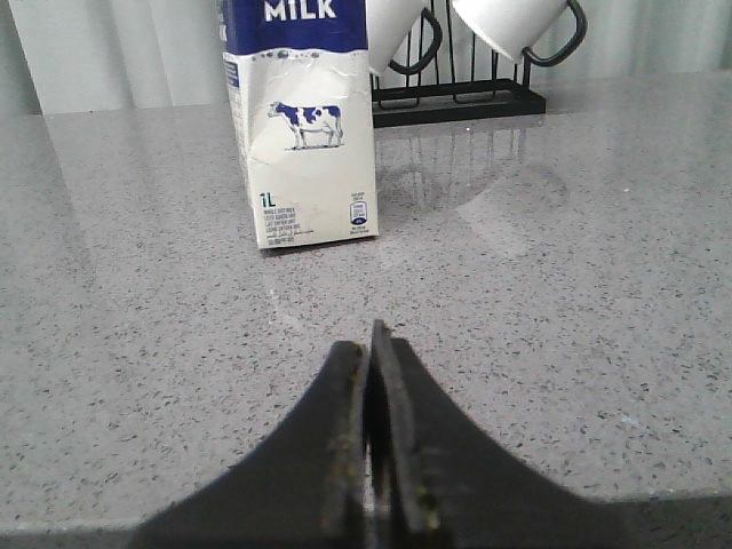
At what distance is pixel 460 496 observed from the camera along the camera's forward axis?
6.3 centimetres

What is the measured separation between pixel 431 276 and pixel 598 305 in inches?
3.29

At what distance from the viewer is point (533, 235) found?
1.106ft

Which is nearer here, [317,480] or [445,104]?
[317,480]

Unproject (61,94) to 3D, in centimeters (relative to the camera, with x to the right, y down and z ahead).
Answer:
(-40.6, -20.5, 75.1)

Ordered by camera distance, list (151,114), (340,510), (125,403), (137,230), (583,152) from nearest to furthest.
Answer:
(340,510) → (125,403) → (137,230) → (583,152) → (151,114)

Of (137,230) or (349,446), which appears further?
(137,230)

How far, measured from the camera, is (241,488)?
0.211 ft

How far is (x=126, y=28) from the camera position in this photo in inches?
28.18

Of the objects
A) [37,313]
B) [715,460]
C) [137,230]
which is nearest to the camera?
[715,460]

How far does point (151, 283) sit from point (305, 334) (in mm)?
109

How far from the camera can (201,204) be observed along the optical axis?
0.422 meters

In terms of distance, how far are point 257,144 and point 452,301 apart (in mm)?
133

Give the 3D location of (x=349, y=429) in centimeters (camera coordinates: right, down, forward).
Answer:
(-0.3, 2.6, 8.1)

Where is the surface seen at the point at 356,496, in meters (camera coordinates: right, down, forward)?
(-0.001, 0.030, 0.068)

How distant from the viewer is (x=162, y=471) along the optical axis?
19.4 cm

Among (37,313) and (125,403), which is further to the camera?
(37,313)

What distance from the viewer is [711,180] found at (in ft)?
1.293

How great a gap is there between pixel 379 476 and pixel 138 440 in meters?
0.139

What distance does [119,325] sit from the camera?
0.913ft

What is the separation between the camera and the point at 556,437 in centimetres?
19.5

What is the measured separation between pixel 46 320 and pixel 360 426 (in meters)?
0.258

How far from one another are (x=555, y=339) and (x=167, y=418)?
0.534 ft
